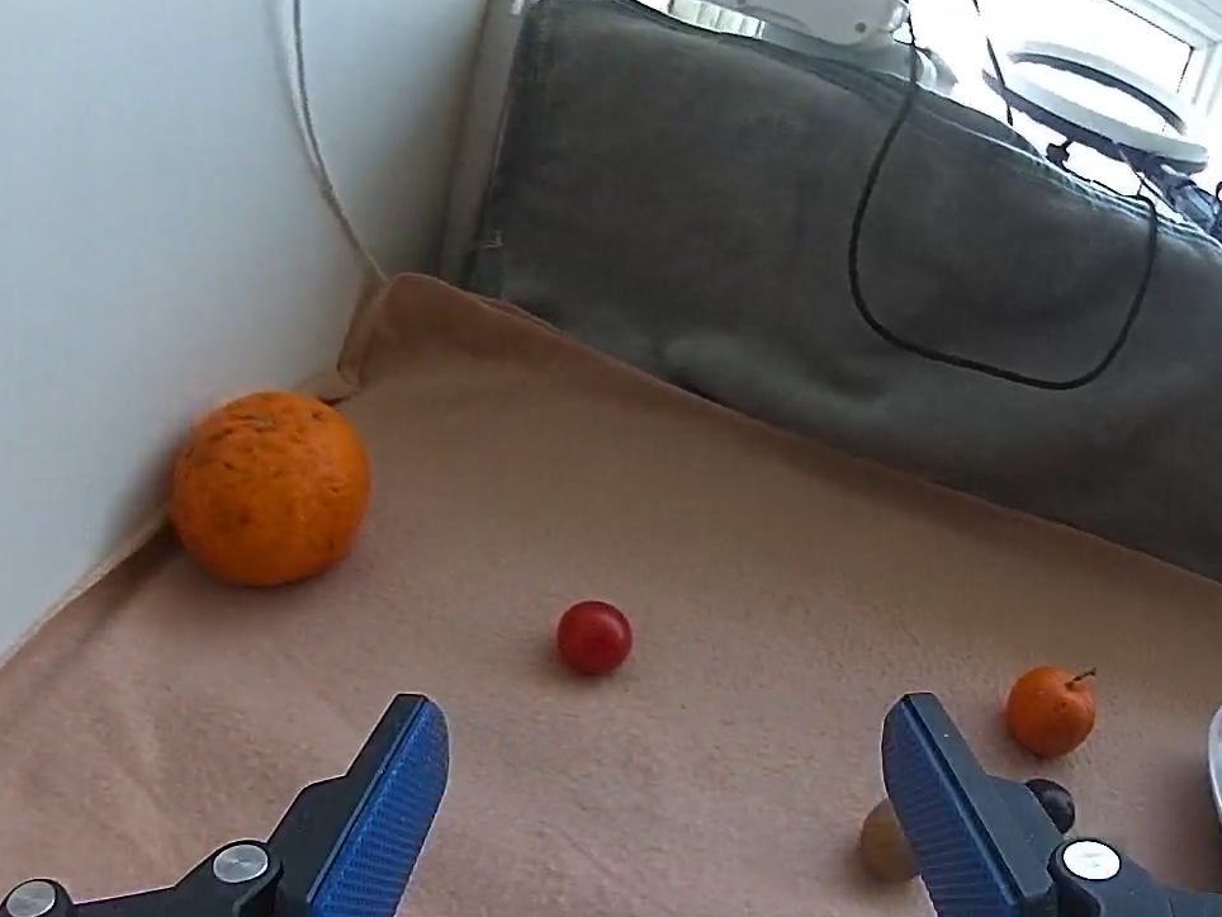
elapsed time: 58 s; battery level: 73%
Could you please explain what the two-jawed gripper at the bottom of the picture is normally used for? It is normally used for grasping and picking up objects.
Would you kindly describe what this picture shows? A gripper with two blue-padded fingers is held over a pinkish-tan cloth with several round, fruit-like items on it, beside a white wall and a hanging grey fabric.
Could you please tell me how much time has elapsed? The elapsed time is 58 seconds.
Tell me how far into the scene the large round orange at (271, 488) sits, measured from the camera. 222 millimeters
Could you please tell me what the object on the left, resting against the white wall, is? It appears to be a large orange.
